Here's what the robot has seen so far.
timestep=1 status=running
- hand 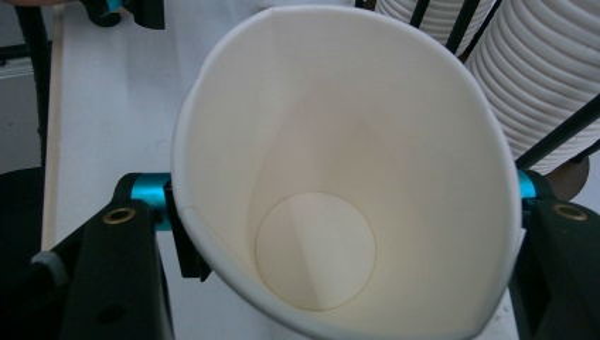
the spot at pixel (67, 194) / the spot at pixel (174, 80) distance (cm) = 10.4
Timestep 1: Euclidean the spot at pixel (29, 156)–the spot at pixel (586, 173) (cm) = 124.9
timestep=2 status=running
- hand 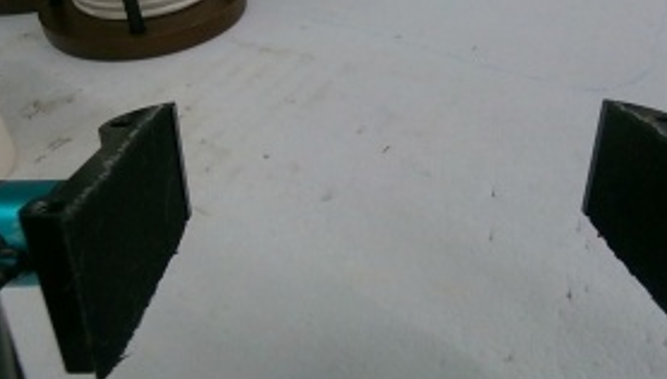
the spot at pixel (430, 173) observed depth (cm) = 18.3
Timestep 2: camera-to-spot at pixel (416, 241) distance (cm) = 16.1
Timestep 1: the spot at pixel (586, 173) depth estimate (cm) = 18.0
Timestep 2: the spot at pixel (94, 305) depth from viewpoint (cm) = 7.3
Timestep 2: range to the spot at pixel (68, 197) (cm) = 7.2
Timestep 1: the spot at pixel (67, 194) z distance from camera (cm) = 17.7
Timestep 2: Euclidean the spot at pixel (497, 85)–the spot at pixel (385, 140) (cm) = 6.3
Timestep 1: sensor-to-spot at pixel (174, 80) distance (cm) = 22.7
